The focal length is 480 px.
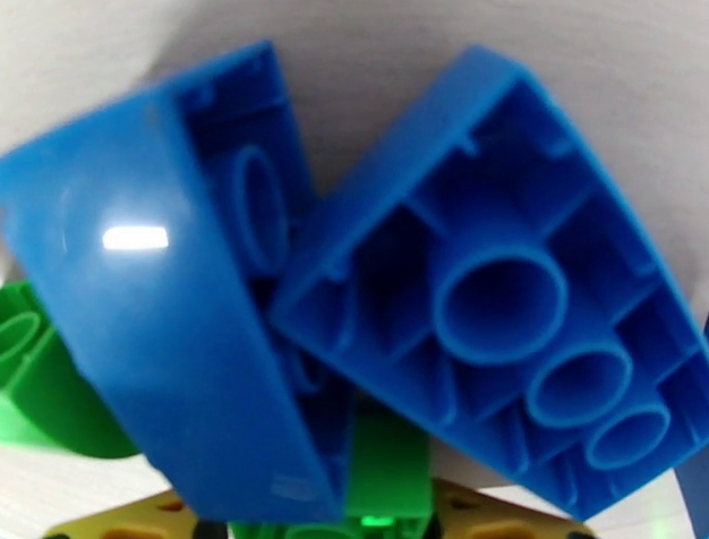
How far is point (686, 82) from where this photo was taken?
4.8 cm

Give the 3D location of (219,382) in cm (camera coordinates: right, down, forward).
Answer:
(-1.1, 0.9, 3.6)

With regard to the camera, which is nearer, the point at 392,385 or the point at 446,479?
the point at 392,385

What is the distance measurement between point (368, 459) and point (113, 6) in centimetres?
7.2

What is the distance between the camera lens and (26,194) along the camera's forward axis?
0.028m

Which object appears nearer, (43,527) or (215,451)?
(215,451)

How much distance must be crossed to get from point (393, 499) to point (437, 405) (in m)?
0.020

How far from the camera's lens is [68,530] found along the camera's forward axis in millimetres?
59

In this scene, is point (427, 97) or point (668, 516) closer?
point (427, 97)

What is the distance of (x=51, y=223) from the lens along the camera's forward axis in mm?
29

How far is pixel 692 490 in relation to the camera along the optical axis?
6.7cm

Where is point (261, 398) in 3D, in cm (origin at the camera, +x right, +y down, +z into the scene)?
(-0.7, 1.0, 3.7)

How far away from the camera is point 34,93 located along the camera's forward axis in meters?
0.054

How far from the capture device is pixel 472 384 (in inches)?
2.12

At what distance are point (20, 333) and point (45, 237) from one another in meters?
0.045

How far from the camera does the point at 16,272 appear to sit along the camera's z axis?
71 mm

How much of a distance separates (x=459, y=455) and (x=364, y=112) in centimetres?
6.7

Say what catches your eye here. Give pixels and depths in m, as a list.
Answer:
- green brick (389, 467): 0.066 m
